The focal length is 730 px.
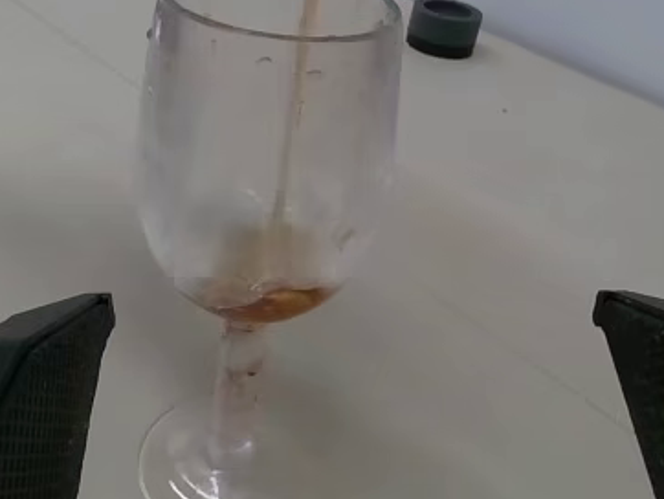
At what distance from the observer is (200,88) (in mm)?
155

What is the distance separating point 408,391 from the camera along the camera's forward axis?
1.044 feet

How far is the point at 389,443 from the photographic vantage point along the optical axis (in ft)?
0.963

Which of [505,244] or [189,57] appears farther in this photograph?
[505,244]

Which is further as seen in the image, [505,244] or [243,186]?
[505,244]

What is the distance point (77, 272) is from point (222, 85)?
217 millimetres

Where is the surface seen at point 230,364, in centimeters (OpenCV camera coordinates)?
(-3.2, 3.6, 22.8)

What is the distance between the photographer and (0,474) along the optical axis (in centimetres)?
6.4

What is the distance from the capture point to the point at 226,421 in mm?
252

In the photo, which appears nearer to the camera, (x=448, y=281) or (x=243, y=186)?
(x=243, y=186)

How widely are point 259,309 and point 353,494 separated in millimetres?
114

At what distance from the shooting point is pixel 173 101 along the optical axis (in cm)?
16.1

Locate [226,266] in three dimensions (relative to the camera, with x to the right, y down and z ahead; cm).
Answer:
(-2.7, 0.4, 18.1)

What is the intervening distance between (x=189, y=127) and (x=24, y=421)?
0.335 ft

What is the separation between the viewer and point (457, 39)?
643 millimetres

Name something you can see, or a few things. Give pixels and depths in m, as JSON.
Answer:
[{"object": "drink", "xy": [296, 83], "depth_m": 0.153}]

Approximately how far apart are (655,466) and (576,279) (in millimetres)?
338

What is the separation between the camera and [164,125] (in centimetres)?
16.6
